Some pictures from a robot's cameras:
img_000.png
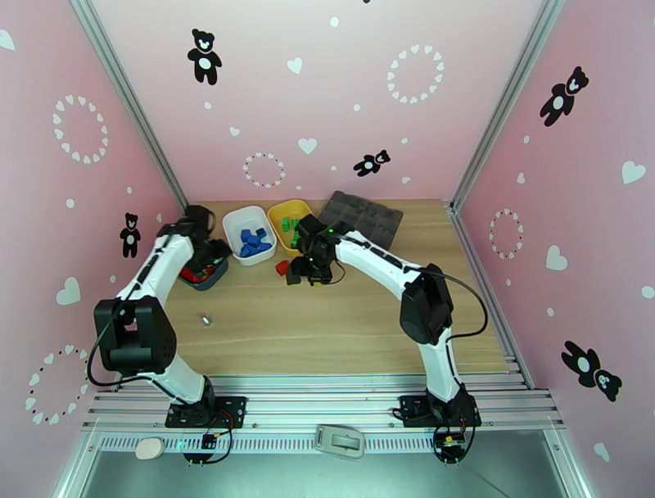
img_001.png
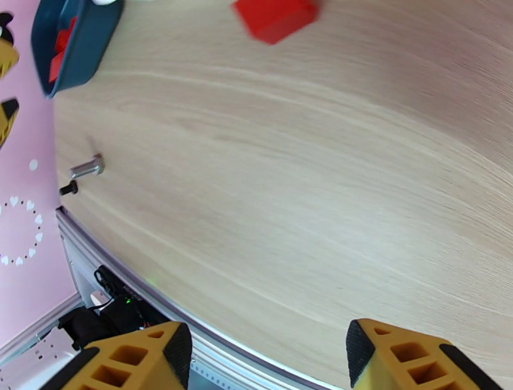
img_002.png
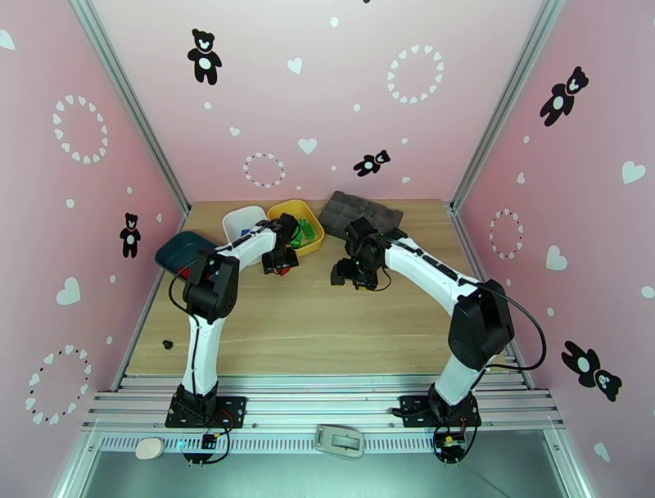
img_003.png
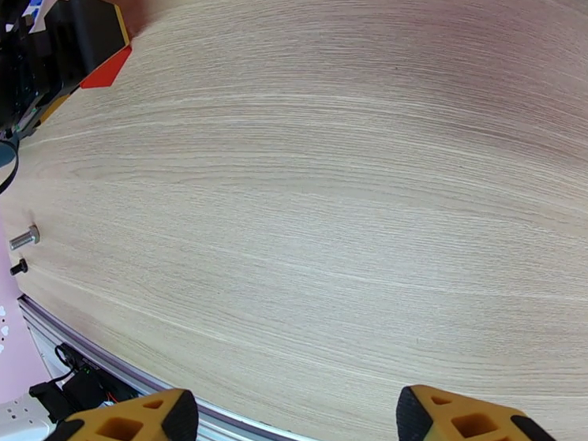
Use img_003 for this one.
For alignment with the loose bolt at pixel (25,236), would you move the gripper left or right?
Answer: left
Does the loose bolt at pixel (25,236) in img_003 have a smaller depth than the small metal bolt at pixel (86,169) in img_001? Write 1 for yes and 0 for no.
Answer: 0
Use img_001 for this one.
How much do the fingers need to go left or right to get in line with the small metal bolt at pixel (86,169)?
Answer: left: 0.231 m
